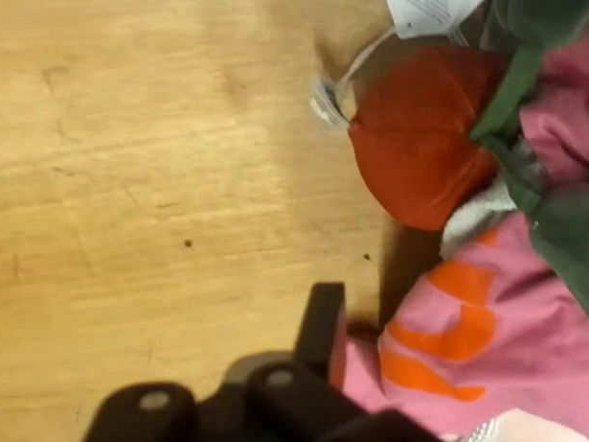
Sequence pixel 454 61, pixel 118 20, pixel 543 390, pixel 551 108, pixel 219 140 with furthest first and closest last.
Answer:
pixel 219 140
pixel 118 20
pixel 543 390
pixel 454 61
pixel 551 108

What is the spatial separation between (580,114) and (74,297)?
28.6 centimetres

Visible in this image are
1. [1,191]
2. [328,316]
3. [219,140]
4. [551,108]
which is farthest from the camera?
[1,191]

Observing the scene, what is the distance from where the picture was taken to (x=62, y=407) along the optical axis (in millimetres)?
453

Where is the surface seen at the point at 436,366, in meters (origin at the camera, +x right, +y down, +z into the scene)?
(0.062, 0.064, 0.303)

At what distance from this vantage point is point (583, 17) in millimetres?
226

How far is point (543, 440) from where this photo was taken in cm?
40.9

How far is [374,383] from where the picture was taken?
1.252ft

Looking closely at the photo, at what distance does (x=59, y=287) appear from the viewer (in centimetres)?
40.1

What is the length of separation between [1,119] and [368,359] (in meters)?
0.22

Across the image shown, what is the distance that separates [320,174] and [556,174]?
131 millimetres

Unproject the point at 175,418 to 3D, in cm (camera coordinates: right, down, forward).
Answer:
(-1.7, 2.9, 10.7)

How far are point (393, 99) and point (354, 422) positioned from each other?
0.630ft

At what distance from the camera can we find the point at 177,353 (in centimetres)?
42.2

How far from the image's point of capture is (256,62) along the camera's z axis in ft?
1.06

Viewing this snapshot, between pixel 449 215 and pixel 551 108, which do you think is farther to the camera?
pixel 449 215

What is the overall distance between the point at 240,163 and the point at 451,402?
151 millimetres

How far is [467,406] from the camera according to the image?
1.020 feet

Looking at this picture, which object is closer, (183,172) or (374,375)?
(183,172)

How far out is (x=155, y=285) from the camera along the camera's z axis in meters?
0.40

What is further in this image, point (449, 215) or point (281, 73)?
point (281, 73)

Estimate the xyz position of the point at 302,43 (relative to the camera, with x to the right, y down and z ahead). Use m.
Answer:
(0.004, -0.079, 0.315)

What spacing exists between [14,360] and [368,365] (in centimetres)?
20.4
